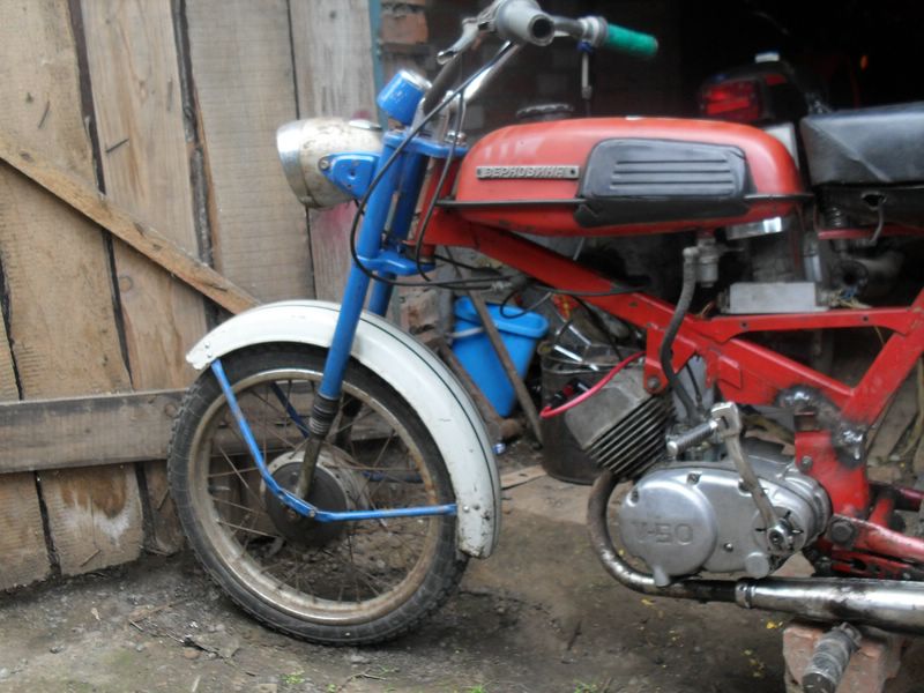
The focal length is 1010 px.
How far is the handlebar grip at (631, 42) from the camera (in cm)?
165.3
